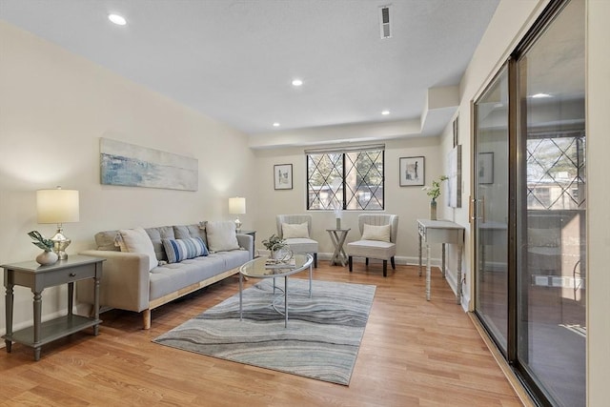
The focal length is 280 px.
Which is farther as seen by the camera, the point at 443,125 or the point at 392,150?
the point at 392,150

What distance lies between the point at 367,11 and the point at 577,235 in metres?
1.90

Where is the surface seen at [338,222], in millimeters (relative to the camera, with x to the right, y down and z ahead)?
(610, 343, 5070)

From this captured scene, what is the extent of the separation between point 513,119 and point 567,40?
59 centimetres

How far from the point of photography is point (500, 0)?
6.40 feet

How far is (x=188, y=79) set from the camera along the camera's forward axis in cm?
319

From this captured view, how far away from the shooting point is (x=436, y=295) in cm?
333

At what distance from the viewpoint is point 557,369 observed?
1452mm

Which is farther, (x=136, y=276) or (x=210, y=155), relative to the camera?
(x=210, y=155)

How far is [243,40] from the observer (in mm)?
2408

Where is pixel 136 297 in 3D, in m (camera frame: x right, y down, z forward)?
(-1.46, 0.82, 2.44)

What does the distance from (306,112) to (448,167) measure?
7.28 feet

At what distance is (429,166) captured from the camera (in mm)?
4934

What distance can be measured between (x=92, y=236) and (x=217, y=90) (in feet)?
7.00

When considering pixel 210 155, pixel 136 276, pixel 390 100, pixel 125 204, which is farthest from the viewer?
pixel 210 155

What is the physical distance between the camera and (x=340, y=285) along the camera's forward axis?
12.3ft

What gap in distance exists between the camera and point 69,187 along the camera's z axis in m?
2.63

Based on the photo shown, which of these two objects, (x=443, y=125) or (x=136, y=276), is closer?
(x=136, y=276)

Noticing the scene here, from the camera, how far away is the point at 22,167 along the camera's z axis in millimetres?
2312

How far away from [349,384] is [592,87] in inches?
73.7

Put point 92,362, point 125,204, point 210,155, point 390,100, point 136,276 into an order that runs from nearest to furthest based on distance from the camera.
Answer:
point 92,362 < point 136,276 < point 125,204 < point 390,100 < point 210,155

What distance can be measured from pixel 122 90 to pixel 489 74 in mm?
3628

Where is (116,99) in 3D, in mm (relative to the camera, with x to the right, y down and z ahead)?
(-2062, -1138, 3082)
